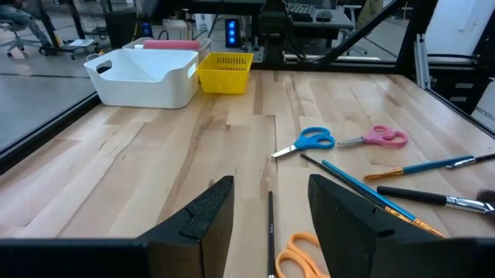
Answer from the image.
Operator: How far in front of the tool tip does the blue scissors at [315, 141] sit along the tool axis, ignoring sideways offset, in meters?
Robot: Looks like 0.276 meters.
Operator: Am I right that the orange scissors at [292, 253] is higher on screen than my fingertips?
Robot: No.
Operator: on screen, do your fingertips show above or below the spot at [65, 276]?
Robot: In the image, the fingertips are above the spot at [65, 276].
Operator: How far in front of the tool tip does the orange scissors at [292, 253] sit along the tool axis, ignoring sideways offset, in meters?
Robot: Looks like 0.087 meters.
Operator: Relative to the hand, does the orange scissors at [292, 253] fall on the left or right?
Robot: Right for the orange scissors at [292, 253].
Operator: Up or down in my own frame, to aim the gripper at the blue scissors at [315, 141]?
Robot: In the gripper's frame, the vertical direction toward the blue scissors at [315, 141] is down.
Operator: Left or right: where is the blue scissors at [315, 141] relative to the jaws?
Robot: My answer: right.
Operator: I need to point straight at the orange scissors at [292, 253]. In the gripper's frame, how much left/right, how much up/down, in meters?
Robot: Move the gripper 0.030 meters to the right and 0.123 meters down.
